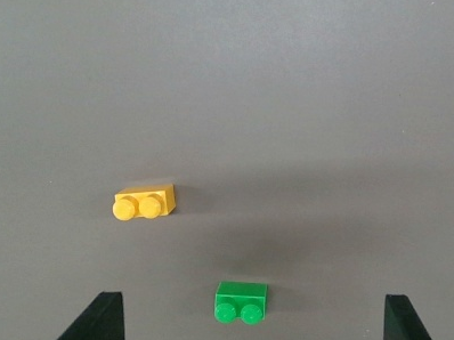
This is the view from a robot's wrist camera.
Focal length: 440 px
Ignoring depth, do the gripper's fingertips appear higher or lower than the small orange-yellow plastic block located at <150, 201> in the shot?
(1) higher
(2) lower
(2) lower
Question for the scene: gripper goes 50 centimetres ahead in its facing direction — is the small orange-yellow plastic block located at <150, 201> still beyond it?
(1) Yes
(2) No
(2) No
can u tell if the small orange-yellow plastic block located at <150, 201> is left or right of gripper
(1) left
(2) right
(1) left
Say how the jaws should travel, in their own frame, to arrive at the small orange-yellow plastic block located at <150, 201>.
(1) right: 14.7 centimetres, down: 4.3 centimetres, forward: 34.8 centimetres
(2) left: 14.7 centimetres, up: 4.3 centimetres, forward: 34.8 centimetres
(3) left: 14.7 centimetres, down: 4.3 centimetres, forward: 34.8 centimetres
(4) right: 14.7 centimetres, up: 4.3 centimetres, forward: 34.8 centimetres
(3) left: 14.7 centimetres, down: 4.3 centimetres, forward: 34.8 centimetres
